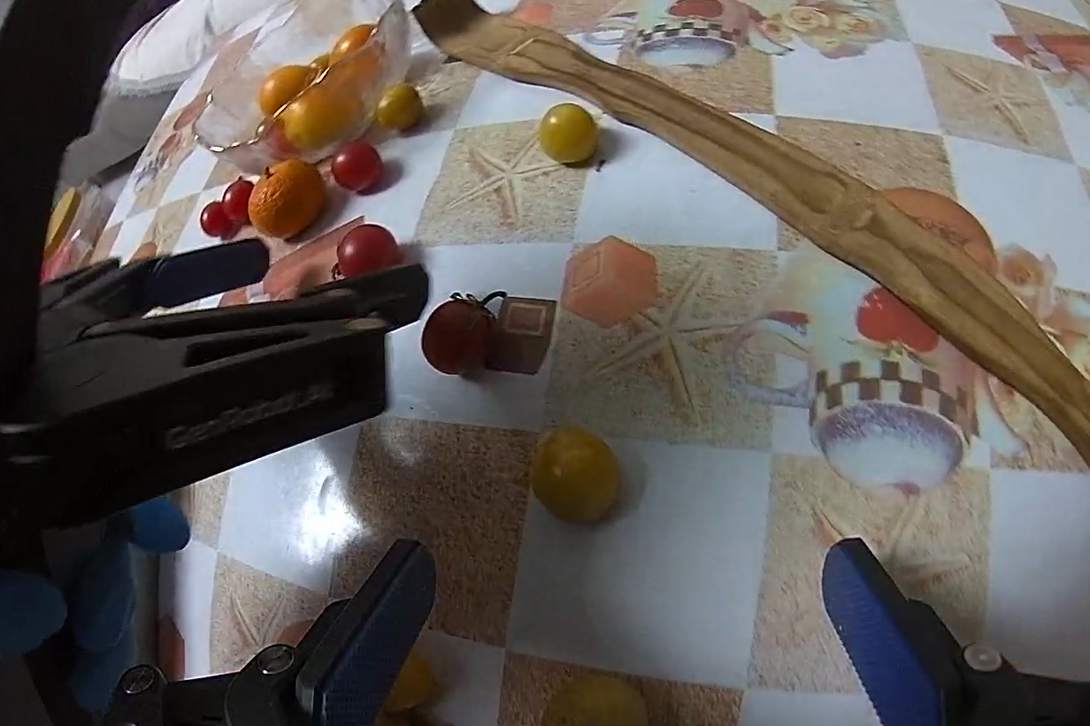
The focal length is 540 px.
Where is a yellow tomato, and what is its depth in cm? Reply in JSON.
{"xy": [574, 475], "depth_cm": 13.3}
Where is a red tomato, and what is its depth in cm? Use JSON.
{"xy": [457, 339], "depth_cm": 15.2}
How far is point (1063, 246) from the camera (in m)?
0.14
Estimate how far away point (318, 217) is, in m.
0.21
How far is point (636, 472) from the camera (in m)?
0.15
